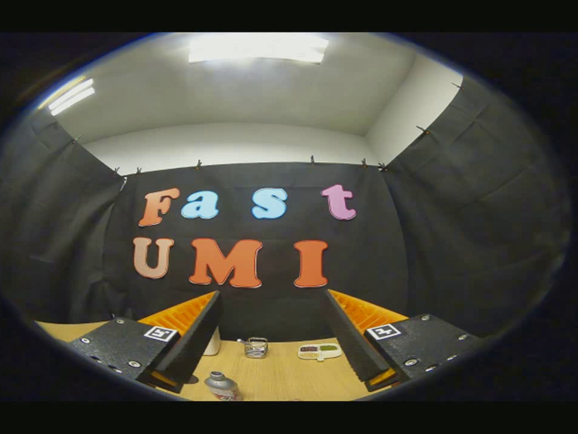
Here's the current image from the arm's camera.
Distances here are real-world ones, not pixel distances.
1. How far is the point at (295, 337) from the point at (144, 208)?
Approx. 49.7 inches
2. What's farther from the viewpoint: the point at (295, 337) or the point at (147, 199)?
The point at (147, 199)
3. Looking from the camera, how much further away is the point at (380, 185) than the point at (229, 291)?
Approx. 15.9 inches
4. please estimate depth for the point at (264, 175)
Approx. 47.9 inches
